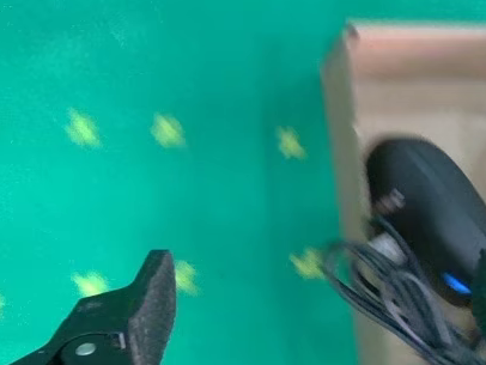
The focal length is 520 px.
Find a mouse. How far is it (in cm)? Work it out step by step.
Pixel: (423, 193)
Edge pixels: (402, 239), (471, 184)
Size in the image = √((471 − 402)² + (239 − 184)²) = 88 px
Actual size ≈ 4.6 cm
Depth = focal length × actual size / size in the image = 520 × 4.6 / 88 = 27.2 cm
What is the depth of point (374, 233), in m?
0.27
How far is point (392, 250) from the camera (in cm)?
27.2
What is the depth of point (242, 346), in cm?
27.1
